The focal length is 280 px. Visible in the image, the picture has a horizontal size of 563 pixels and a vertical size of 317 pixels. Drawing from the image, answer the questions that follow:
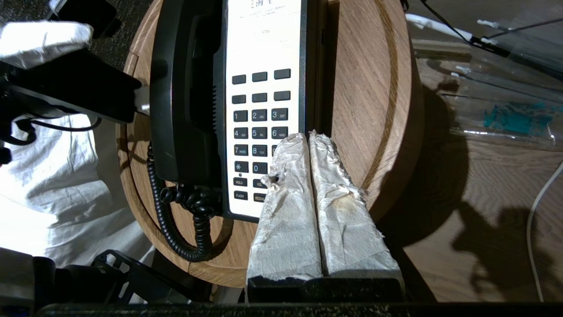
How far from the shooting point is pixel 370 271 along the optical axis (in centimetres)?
6.9

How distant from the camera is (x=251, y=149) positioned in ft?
0.827

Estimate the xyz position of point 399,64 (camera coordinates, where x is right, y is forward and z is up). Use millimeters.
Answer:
(94, 229, 77)

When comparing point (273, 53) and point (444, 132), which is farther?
point (444, 132)

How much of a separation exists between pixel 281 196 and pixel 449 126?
751 mm

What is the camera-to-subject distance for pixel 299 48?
0.225 meters

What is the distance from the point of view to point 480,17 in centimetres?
49.5

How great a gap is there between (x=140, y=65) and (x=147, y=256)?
444mm

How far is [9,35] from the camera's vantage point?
0.614 ft

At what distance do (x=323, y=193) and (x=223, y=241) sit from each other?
25.2 cm

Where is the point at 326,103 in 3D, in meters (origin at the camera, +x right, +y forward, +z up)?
(0.039, 0.264, 0.052)

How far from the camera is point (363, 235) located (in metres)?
0.077

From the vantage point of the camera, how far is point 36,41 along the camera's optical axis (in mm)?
182

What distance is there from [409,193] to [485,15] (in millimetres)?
439

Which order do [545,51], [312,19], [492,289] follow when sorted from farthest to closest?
[492,289]
[545,51]
[312,19]

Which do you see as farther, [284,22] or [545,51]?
[545,51]

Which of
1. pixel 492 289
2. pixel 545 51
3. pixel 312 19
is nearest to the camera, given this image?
pixel 312 19

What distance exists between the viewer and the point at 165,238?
0.360 meters

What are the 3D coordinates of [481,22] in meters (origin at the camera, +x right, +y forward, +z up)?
(0.347, 0.492, 0.241)

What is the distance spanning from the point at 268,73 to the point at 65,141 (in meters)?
0.498

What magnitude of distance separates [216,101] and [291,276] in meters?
0.228

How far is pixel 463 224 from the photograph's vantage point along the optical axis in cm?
69.3

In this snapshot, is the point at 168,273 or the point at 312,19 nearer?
the point at 312,19
